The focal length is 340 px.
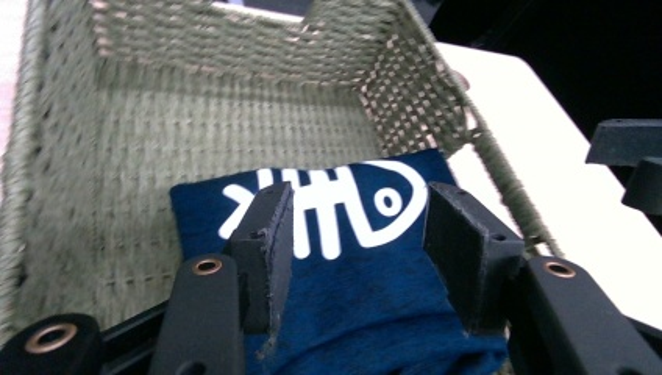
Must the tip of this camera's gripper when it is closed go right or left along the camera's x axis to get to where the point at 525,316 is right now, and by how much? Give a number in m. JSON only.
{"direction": "right", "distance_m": 0.028}

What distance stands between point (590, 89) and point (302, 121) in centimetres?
132.2

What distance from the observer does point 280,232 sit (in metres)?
0.087

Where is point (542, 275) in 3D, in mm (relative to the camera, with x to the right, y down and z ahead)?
(40, 17, 64)

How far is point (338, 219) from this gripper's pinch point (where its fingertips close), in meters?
0.112

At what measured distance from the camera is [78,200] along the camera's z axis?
0.179m

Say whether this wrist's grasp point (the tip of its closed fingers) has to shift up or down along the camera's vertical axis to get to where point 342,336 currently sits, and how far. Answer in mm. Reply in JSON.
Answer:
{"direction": "down", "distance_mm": 76}

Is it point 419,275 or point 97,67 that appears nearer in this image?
point 419,275

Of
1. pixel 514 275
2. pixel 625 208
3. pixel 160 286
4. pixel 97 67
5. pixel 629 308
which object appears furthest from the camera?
pixel 625 208

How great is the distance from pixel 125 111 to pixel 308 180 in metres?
0.161

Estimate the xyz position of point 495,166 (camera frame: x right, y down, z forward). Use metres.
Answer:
(0.114, -0.015, 0.235)

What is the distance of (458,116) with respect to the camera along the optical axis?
0.262 meters

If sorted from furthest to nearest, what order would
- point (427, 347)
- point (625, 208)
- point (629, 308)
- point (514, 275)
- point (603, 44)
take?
1. point (603, 44)
2. point (625, 208)
3. point (629, 308)
4. point (427, 347)
5. point (514, 275)

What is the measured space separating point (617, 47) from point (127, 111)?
1.494 m

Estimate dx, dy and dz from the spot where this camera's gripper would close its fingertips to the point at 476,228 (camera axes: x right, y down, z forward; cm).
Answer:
(2.3, 0.2, -3.8)

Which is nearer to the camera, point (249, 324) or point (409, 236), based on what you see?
point (249, 324)

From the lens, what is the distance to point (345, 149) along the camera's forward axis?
0.340 m

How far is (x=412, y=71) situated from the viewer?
0.305m

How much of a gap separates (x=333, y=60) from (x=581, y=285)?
1.065 feet

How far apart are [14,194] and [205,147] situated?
17.3cm

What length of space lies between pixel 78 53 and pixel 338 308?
0.219 metres

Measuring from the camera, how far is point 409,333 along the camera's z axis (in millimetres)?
197

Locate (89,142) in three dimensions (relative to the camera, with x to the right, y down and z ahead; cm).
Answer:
(-16.1, -3.0, 22.5)

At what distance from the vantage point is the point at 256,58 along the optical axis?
323 mm

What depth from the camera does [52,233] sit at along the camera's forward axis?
0.134 metres

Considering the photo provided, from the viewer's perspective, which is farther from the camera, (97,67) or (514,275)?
(97,67)

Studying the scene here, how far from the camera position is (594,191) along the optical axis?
0.507m
